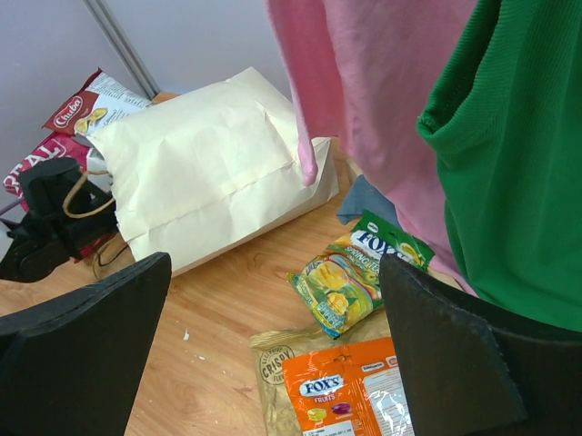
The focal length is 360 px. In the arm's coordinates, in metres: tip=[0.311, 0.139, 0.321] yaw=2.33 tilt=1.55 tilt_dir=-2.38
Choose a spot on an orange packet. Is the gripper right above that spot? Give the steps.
Orange packet: at (344, 390)
Where the gripper would land: (340, 396)
Error right in the image ~ 0.004 m
Error up in the image ~ 0.006 m
Image right, in the arm's axes = (cos(yaw), sin(yaw)) = (cos(2.33), sin(2.33)) = (-0.688, 0.725)
Image up, in the arm's axes = (-sin(yaw), cos(yaw)) = (-0.725, -0.688)
Move = error right * image right + error up * image up = 0.004 * (-0.688, 0.725) + 0.006 * (-0.725, -0.688) = (-0.007, -0.001) m
Target = tip + move = (0.311, 0.139) + (-0.007, -0.001) = (0.304, 0.138) m
Length of the move = sqrt((-0.007)**2 + (-0.001)**2) = 0.007 m
Lined up (within 0.02 m)? 0.007 < 0.02, so yes
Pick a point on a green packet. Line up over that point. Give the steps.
Green packet: at (338, 285)
Where the gripper would land: (340, 396)
Error right in the image ~ 0.008 m
Error up in the image ~ 0.120 m
Image right, in the arm's axes = (cos(yaw), sin(yaw)) = (cos(2.33), sin(2.33)) = (-0.688, 0.725)
Image up, in the arm's axes = (-sin(yaw), cos(yaw)) = (-0.725, -0.688)
Move = error right * image right + error up * image up = 0.008 * (-0.688, 0.725) + 0.120 * (-0.725, -0.688) = (-0.093, -0.077) m
Target = tip + move = (0.311, 0.139) + (-0.093, -0.077) = (0.218, 0.062) m
Length of the move = sqrt((-0.093)**2 + (-0.077)**2) = 0.121 m
Lined up before moving (within 0.02 m)? 0.121 >= 0.02, so no
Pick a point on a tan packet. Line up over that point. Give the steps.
Tan packet: at (271, 347)
Where the gripper would land: (340, 396)
Error right in the image ~ -0.079 m
Error up in the image ~ 0.065 m
Image right, in the arm's axes = (cos(yaw), sin(yaw)) = (cos(2.33), sin(2.33)) = (-0.688, 0.725)
Image up, in the arm's axes = (-sin(yaw), cos(yaw)) = (-0.725, -0.688)
Move = error right * image right + error up * image up = -0.079 * (-0.688, 0.725) + 0.065 * (-0.725, -0.688) = (0.007, -0.102) m
Target = tip + move = (0.311, 0.139) + (0.007, -0.102) = (0.318, 0.037) m
Length of the move = sqrt(0.007**2 + (-0.102)**2) = 0.102 m
Lined up before moving (within 0.02 m)? 0.102 >= 0.02, so no
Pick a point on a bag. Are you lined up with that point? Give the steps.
Bag: at (203, 165)
Where the gripper would land: (340, 396)
Error right in the image ~ -0.148 m
Error up in the image ~ 0.273 m
Image right, in the arm's axes = (cos(yaw), sin(yaw)) = (cos(2.33), sin(2.33)) = (-0.688, 0.725)
Image up, in the arm's axes = (-sin(yaw), cos(yaw)) = (-0.725, -0.688)
Move = error right * image right + error up * image up = -0.148 * (-0.688, 0.725) + 0.273 * (-0.725, -0.688) = (-0.096, -0.295) m
Target = tip + move = (0.311, 0.139) + (-0.096, -0.295) = (0.215, -0.156) m
Length of the move = sqrt((-0.096)**2 + (-0.295)**2) = 0.310 m
Lined up (within 0.02 m)? 0.310 >= 0.02, so no
